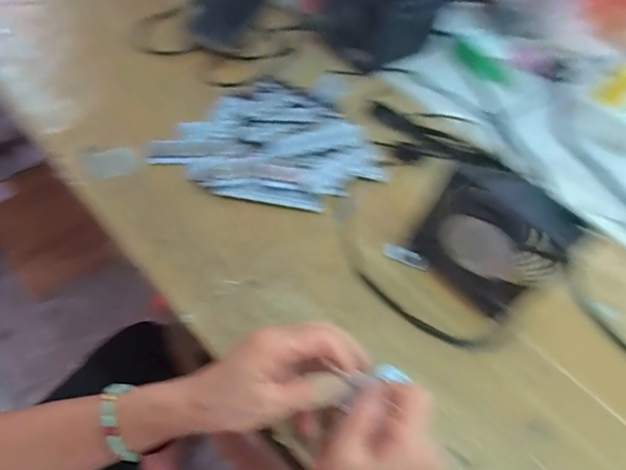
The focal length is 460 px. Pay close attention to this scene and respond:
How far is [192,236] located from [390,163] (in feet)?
0.791

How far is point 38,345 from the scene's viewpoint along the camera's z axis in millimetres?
1084

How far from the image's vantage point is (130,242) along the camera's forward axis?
0.414 meters

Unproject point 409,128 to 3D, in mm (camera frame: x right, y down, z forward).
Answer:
(117, -130, 571)

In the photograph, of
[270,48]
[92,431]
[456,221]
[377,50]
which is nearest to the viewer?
[92,431]

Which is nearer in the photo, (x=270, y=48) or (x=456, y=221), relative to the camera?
(x=456, y=221)

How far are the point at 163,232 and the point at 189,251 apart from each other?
0.031 meters

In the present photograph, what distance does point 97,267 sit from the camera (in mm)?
1181

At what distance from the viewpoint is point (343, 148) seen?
1.718ft

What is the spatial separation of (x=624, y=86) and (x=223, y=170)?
492mm

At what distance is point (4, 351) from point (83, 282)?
244mm

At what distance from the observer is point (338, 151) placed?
519 mm

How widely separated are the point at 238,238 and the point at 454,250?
203 millimetres

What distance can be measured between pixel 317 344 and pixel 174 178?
23.8 cm

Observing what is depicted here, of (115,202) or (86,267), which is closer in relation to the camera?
(115,202)

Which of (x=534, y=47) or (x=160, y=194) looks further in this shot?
(x=534, y=47)

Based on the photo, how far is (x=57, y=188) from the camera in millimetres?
962

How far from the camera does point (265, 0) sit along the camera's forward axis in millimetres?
718

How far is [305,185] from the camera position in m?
0.488

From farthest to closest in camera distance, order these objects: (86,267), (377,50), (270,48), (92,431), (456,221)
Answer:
(86,267), (377,50), (270,48), (456,221), (92,431)

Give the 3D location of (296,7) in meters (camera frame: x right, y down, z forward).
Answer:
(-0.028, -0.360, 0.730)

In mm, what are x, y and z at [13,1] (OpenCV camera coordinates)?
(-418, -326, 610)

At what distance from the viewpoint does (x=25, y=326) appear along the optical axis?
1110 millimetres
